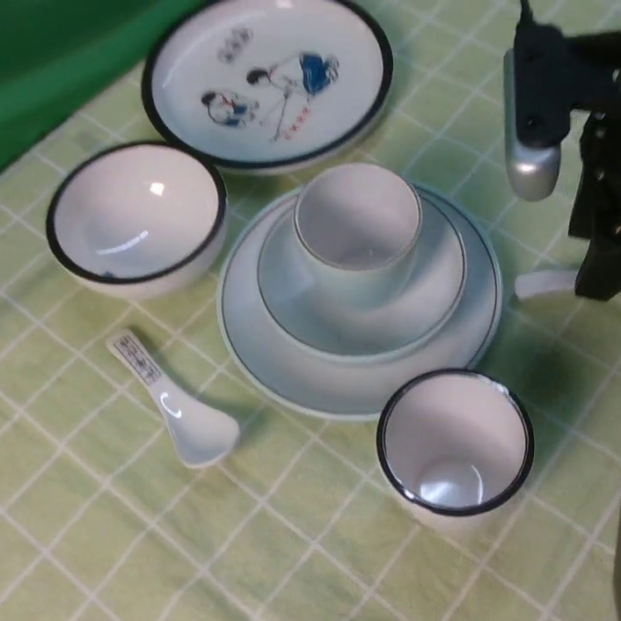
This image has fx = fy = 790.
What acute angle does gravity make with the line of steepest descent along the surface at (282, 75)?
88 deg.
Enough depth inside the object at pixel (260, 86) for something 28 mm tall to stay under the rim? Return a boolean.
False
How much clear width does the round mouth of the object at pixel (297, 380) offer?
164 mm.
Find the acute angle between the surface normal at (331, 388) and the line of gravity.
15 deg.
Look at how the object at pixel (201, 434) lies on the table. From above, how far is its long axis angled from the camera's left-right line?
46 deg.
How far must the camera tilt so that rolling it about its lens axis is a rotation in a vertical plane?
58 deg.
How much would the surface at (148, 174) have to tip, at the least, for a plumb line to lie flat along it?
44 deg.
